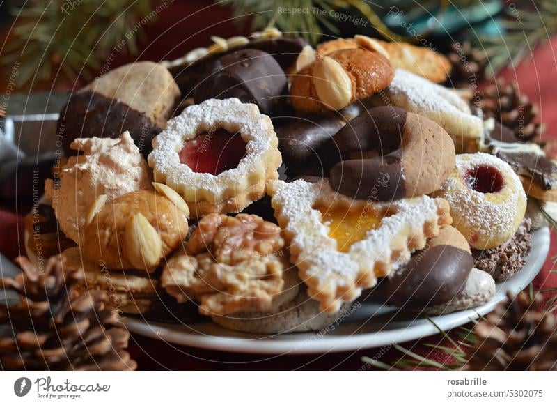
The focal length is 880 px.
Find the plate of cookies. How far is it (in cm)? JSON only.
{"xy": [293, 196], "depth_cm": 35.0}
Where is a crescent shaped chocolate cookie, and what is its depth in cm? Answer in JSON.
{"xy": [396, 158], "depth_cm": 34.3}
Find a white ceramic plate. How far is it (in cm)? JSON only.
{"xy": [347, 332], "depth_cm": 33.7}
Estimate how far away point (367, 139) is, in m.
0.362
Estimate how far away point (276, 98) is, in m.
0.388
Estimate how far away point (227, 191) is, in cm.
35.2
